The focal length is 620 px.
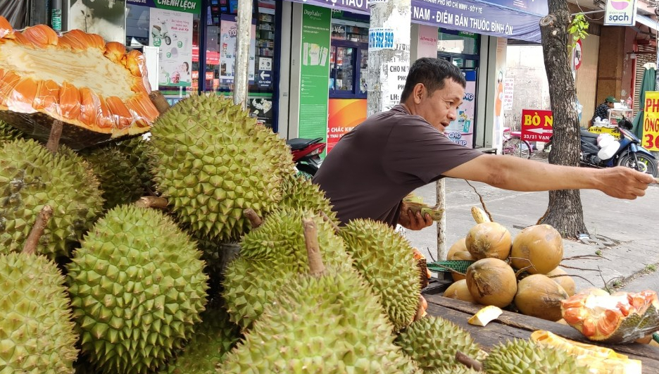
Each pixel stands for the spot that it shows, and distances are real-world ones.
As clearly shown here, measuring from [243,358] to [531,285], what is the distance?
211 cm

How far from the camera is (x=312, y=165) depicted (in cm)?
743

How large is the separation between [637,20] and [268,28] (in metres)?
13.5

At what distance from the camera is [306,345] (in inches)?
42.6

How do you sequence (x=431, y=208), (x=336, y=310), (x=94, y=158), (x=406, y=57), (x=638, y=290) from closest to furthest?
(x=336, y=310) → (x=94, y=158) → (x=431, y=208) → (x=406, y=57) → (x=638, y=290)

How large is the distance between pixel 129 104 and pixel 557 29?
6.49m

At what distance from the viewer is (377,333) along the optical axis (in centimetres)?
117

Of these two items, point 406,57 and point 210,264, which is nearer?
point 210,264

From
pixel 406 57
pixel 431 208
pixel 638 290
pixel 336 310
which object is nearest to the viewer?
pixel 336 310

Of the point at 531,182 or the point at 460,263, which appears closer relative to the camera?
the point at 531,182

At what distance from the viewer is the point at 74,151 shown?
5.55 feet

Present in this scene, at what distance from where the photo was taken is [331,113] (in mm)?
10789

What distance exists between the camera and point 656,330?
237cm

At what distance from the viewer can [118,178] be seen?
5.80 feet

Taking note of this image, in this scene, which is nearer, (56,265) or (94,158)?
(56,265)

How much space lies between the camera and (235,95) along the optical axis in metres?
3.59

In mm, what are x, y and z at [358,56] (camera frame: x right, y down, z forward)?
(517, -2360, 11250)

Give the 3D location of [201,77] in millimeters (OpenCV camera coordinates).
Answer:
(-1811, -1556, 8797)

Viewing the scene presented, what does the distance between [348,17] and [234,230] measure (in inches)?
384

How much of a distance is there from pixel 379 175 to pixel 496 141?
12.9 meters

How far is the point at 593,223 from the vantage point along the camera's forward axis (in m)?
8.71

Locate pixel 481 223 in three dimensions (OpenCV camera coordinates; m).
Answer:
(0.83, 0.20, 3.40)

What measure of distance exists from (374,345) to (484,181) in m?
1.71
